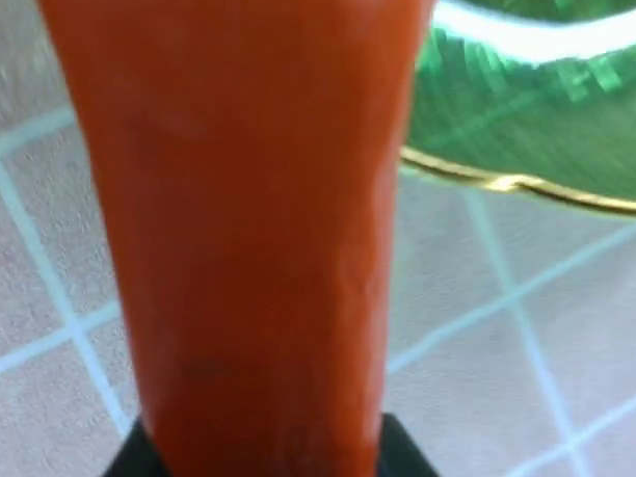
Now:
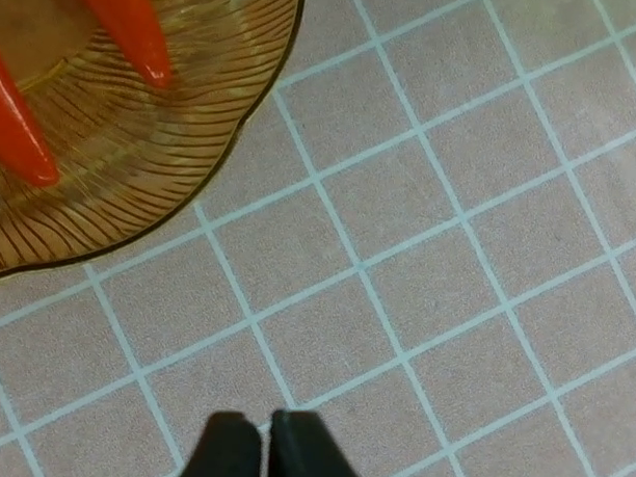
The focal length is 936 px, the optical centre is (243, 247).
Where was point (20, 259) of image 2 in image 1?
out of view
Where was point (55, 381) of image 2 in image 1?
out of view
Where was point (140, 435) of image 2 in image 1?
out of view
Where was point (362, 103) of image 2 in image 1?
[37, 454]
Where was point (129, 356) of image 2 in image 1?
out of view
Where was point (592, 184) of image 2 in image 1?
out of view
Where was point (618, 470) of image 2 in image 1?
out of view
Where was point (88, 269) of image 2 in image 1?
out of view
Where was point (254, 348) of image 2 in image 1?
out of view
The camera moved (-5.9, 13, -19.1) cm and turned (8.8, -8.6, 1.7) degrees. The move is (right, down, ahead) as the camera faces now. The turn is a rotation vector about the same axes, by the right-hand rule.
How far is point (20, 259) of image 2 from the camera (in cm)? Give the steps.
Match in image 1: out of view, so can't triangulate
Depth ≈ 32.3 cm
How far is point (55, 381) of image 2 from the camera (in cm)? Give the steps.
Match in image 1: out of view, so can't triangulate
Depth ≈ 34.6 cm
